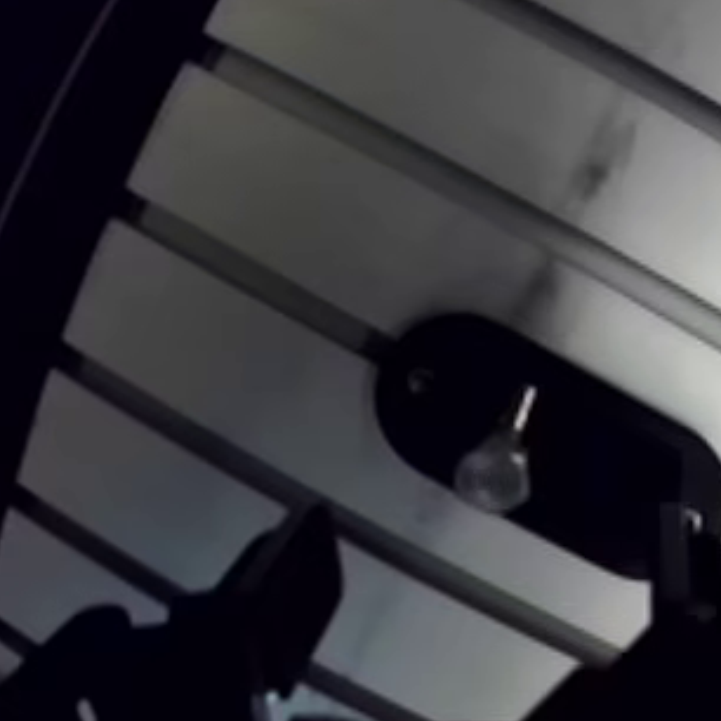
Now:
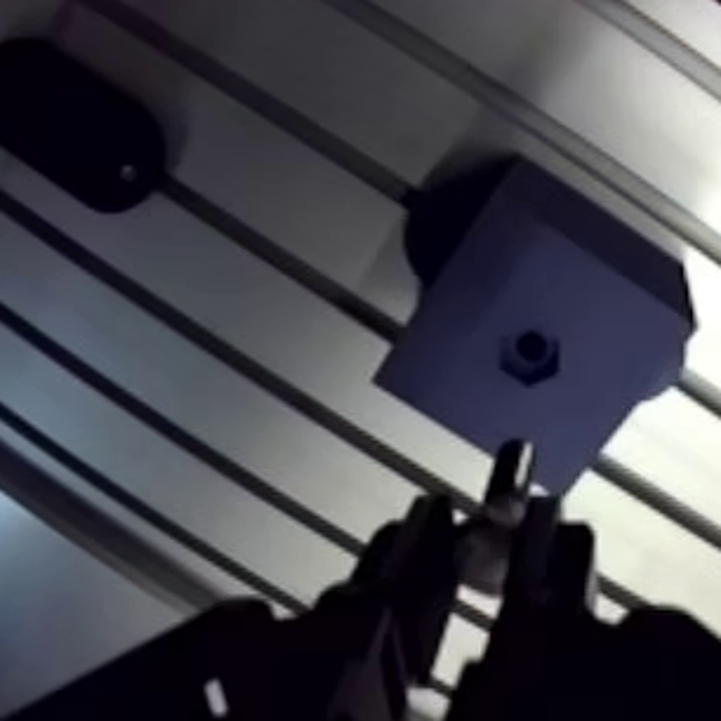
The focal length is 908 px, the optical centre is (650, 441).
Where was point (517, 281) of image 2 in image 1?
out of view
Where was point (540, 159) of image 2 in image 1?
out of view
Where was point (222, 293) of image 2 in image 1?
out of view
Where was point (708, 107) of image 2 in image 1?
out of view
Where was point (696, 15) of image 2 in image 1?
out of view
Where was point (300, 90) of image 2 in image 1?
out of view
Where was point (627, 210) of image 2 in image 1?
out of view
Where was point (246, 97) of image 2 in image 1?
out of view
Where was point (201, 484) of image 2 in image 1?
out of view
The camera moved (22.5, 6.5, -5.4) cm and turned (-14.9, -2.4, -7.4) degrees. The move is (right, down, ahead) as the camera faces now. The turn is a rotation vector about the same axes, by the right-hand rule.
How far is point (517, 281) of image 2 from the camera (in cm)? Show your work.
Match in image 1: out of view, so can't triangulate
Estimated depth: about 26.5 cm
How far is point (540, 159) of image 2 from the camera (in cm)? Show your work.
Match in image 1: out of view, so can't triangulate
Estimated depth: about 31.6 cm
